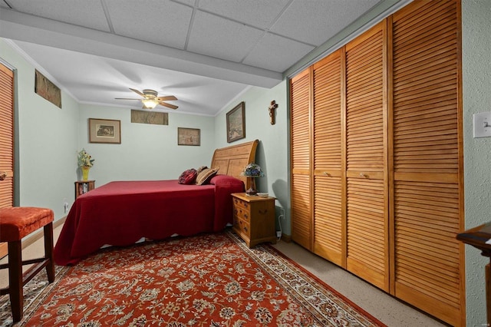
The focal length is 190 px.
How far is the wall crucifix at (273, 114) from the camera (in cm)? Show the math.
Endpoints: (274, 100), (270, 124)
Real size ~ 38.3 cm
Size in pixels = sqrt((274 - 270)**2 + (124 - 100)**2) = 24 px
Distance = focal length * real size / size in pixels = 190 * 38.3 / 24 = 303.2 cm
